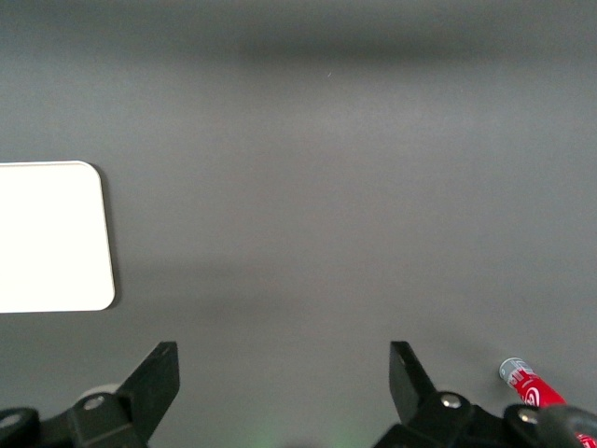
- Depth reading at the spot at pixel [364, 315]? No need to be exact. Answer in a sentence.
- The camera is 65 cm from the spot at pixel [364, 315].
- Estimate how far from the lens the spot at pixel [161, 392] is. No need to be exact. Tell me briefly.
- Approximately 13 cm.
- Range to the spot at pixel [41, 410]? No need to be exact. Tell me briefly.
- Around 67 cm.
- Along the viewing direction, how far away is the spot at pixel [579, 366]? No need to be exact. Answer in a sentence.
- The spot at pixel [579, 366] sits about 68 cm away.
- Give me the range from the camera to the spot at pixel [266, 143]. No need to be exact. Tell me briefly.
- Close to 59 cm.
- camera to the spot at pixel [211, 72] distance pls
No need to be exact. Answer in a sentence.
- It's 57 cm away.
